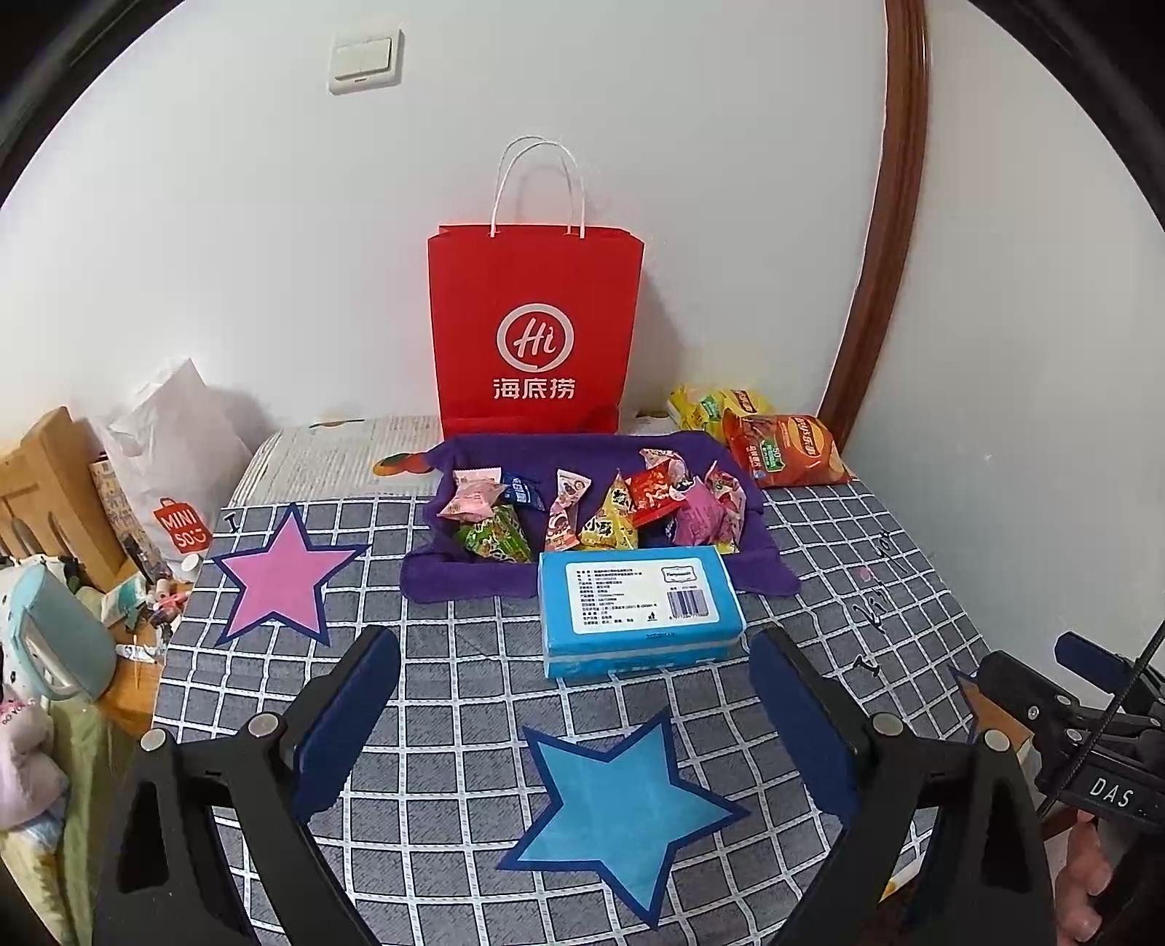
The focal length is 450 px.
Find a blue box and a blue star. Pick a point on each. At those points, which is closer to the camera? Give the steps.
Blue box: at (641, 609), depth ≈ 32.5 cm
Blue star: at (620, 813), depth ≈ 25.1 cm
Depths: 25.1 < 32.5
Closer to the camera: blue star
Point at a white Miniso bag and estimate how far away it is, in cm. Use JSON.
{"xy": [204, 451], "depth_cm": 44.1}
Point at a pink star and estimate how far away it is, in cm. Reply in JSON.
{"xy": [281, 579], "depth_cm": 37.2}
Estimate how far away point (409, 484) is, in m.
0.496
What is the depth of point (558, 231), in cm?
44.1
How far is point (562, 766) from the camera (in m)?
0.278
